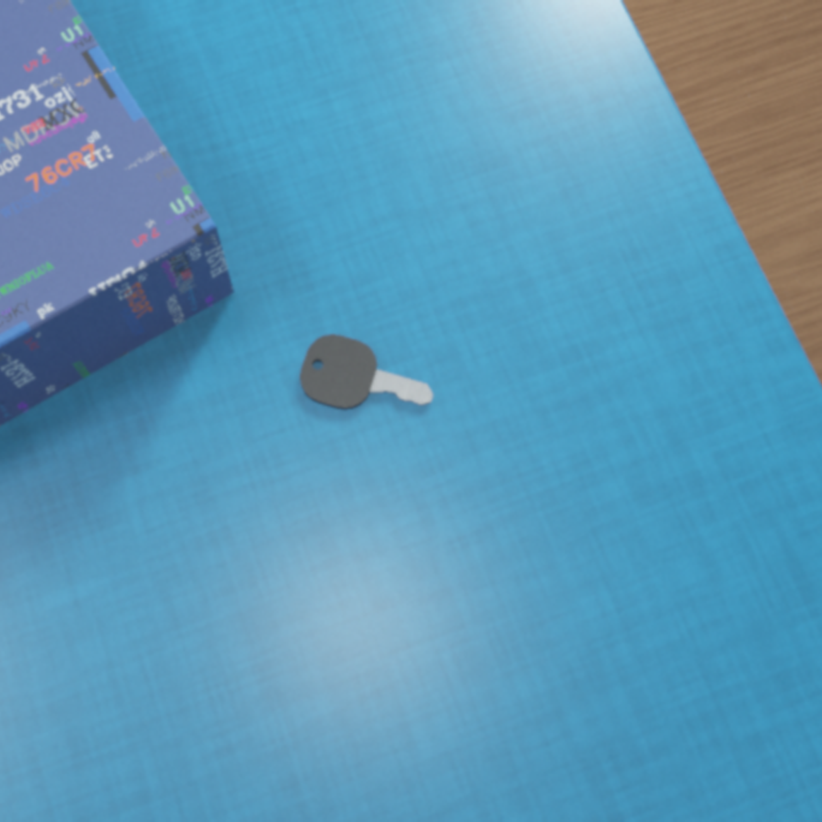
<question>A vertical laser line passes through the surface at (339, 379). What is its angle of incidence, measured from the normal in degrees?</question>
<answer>0</answer>
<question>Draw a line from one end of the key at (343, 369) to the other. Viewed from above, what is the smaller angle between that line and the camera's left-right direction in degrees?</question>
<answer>16</answer>
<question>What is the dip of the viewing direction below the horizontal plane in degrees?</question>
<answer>73</answer>
